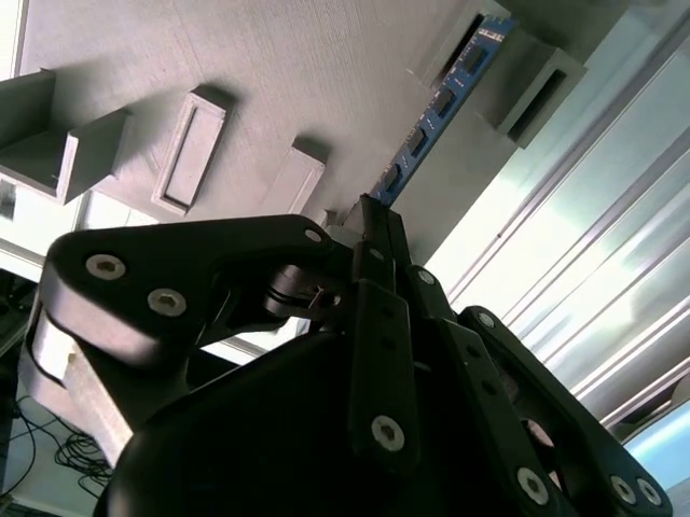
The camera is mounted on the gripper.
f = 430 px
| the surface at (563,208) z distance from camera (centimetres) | 21.1 |
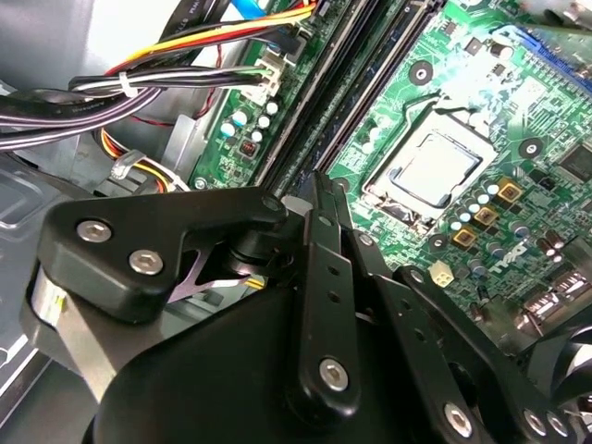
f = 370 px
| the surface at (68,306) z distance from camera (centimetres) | 7.1 |
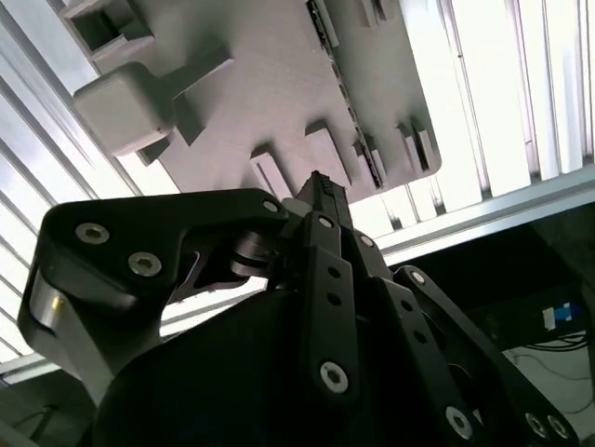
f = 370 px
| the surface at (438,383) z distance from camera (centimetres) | 7.1 |
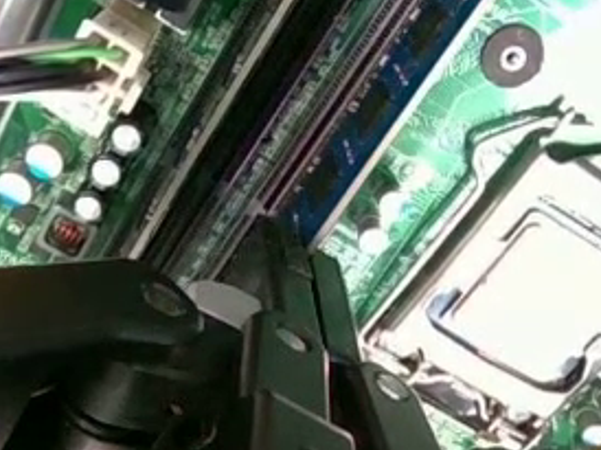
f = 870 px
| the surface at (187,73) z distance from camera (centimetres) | 17.8 |
